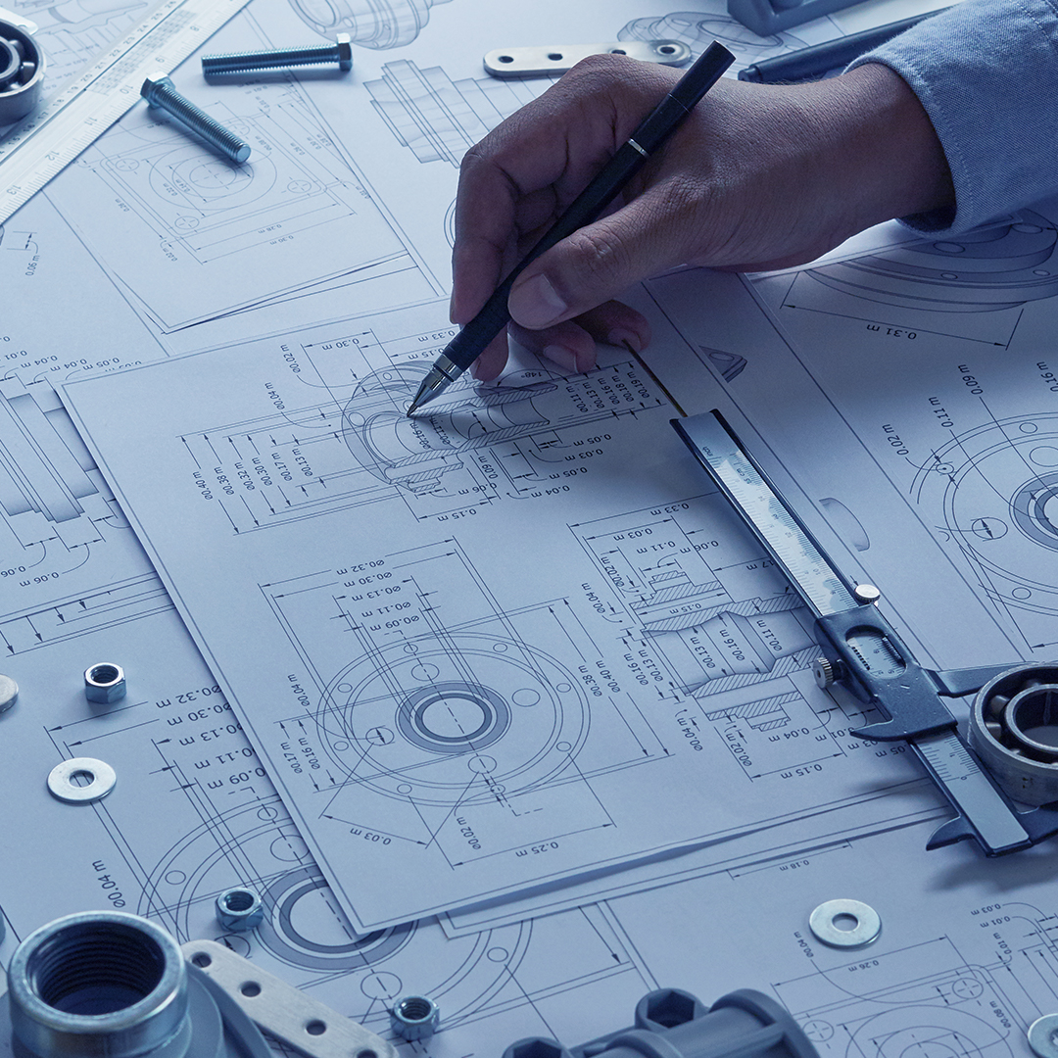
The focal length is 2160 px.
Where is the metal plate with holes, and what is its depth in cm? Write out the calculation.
Pixel: (578, 53)
Opposite edges: (485, 64), (690, 49)
Span in pixels = sqrt((690 - 485)**2 + (64 - 49)**2) = 206 px
True span ~ 7.5 cm
Depth = focal length * true span / span in pixels = 2160 * 7.5 / 206 = 78.6 cm
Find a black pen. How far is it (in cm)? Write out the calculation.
Pixel: (579, 216)
Opposite edges: (408, 412), (725, 48)
Span in pixels = sqrt((725 - 408)**2 + (412 - 48)**2) = 483 px
True span ~ 14.6 cm
Depth = focal length * true span / span in pixels = 2160 * 14.6 / 483 = 65.3 cm
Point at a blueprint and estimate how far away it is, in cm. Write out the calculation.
Pixel: (473, 613)
Opposite edges: (73, 385), (930, 804)
Span in pixels = sqrt((930 - 73)**2 + (804 - 385)**2) = 954 px
True span ~ 25.9 cm
Depth = focal length * true span / span in pixels = 2160 * 25.9 / 954 = 58.6 cm
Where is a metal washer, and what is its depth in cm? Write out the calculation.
Pixel: (76, 792)
Opposite edges: (48, 783), (117, 777)
Span in pixels = sqrt((117 - 48)**2 + (783 - 777)**2) = 69 px
True span ~ 1.7 cm
Depth = focal length * true span / span in pixels = 2160 * 1.7 / 69 = 53.2 cm
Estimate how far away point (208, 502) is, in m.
0.61
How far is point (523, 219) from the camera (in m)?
0.69
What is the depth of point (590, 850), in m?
0.53
